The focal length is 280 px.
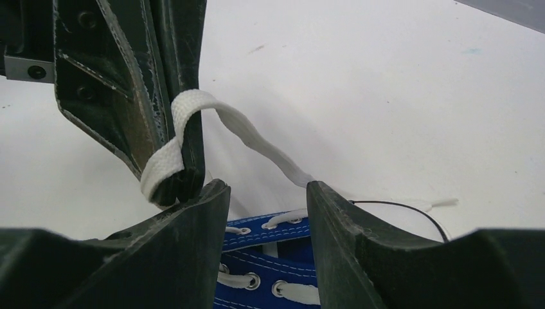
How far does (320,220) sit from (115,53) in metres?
0.100

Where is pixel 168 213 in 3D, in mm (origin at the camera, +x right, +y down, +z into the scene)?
(-34, 20, 92)

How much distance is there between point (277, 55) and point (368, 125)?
17.3 centimetres

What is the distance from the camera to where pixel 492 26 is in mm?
332

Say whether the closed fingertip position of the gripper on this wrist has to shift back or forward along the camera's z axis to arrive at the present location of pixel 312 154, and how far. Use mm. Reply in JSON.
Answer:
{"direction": "forward", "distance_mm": 112}

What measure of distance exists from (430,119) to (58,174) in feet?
1.285

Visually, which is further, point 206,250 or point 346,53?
point 346,53

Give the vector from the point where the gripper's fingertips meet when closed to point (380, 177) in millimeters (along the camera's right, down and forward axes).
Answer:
(95, 2, 83)

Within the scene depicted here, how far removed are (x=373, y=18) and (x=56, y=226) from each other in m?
0.453

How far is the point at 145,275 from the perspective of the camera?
5.1 centimetres

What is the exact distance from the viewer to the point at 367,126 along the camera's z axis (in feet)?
0.887

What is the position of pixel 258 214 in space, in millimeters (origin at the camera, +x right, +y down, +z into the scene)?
(-10, 51, 230)

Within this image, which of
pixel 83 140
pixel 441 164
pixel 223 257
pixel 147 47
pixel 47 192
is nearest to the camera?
pixel 147 47

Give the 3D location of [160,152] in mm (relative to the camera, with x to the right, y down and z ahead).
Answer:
(-33, 0, 83)

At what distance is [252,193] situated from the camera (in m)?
0.244

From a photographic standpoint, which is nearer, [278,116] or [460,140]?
[460,140]

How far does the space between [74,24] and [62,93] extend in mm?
28

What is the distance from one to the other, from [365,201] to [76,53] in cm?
20.5

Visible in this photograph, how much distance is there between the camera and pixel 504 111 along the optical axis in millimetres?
252

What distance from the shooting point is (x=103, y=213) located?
10.12 inches

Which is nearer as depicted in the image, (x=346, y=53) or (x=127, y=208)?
(x=127, y=208)

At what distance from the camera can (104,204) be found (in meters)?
0.264

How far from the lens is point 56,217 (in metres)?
0.264

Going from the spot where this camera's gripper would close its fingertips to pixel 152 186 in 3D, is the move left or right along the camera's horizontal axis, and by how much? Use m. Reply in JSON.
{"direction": "left", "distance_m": 0.034}

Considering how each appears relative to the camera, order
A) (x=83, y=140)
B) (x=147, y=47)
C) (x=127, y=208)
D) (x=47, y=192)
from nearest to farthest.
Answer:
(x=147, y=47) → (x=127, y=208) → (x=47, y=192) → (x=83, y=140)

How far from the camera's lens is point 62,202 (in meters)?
0.275

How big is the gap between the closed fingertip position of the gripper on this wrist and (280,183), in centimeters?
9.8
